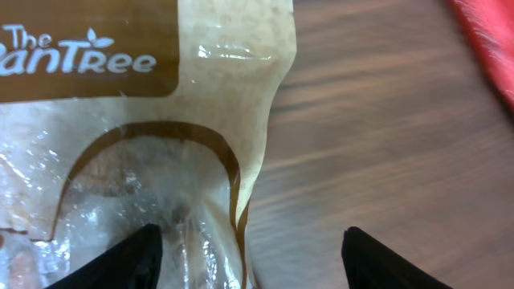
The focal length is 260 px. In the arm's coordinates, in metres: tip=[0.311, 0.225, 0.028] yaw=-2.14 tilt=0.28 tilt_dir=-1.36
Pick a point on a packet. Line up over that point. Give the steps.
Packet: at (140, 79)
Where the gripper would land: (242, 203)
Error right in the image ≈ -0.041 m
Error up in the image ≈ 0.056 m
Image right, in the arm's axes = (cos(yaw), sin(yaw)) = (cos(-2.14), sin(-2.14)) = (-0.539, -0.842)
Image up, in the arm's axes = (-sin(yaw), cos(yaw)) = (0.842, -0.539)
Move = error right × image right + error up × image up = -0.041 × (-0.539, -0.842) + 0.056 × (0.842, -0.539) = (0.069, 0.004) m
New position = tip + move = (0.311, 0.225) + (0.069, 0.004) = (0.380, 0.229) m
Length of the move = √(0.069² + 0.004²) = 0.069 m
Lined up before moving (within 0.02 m)? 0.069 ≥ 0.02, so no
